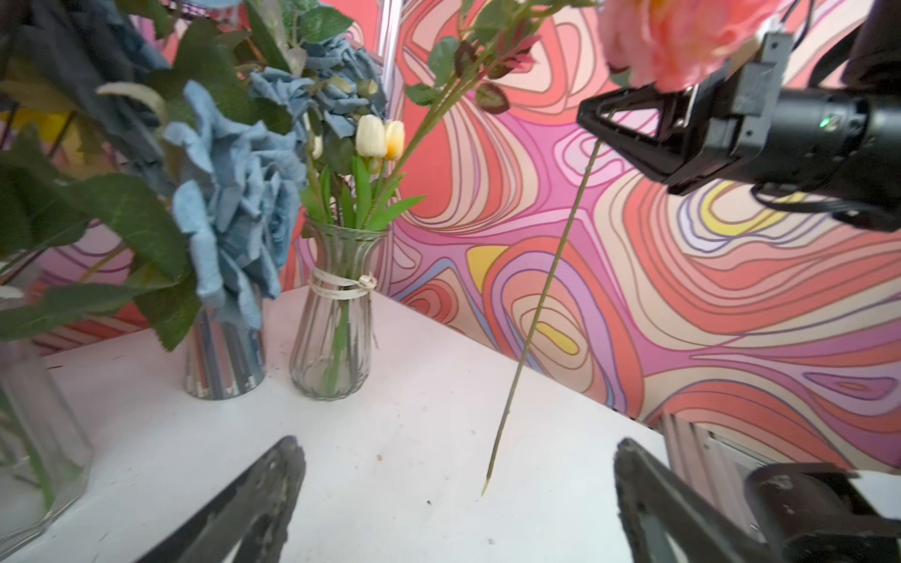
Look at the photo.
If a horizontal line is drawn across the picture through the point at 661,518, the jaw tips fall above it.
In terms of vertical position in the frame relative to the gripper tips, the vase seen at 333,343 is further up.
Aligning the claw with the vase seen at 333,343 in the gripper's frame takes 14 centimeters to the left and 15 centimeters down.
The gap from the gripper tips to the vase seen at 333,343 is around 32 centimeters.
